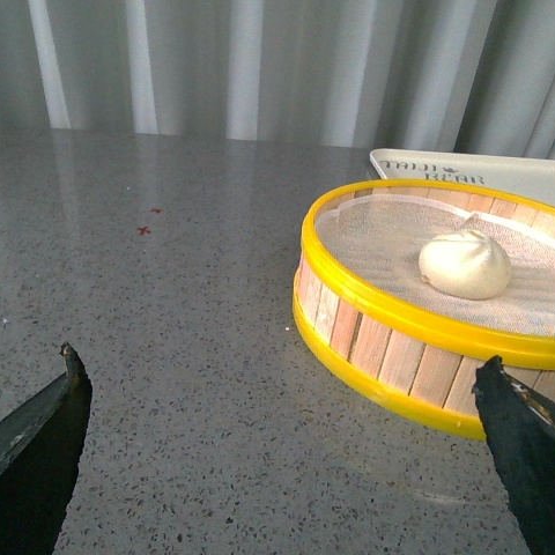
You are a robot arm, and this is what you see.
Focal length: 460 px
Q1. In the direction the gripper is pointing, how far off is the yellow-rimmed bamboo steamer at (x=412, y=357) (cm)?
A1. 10.8 cm

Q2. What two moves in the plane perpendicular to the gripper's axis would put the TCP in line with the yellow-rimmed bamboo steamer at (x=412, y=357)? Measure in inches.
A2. right: 3.2 in and down: 3.2 in

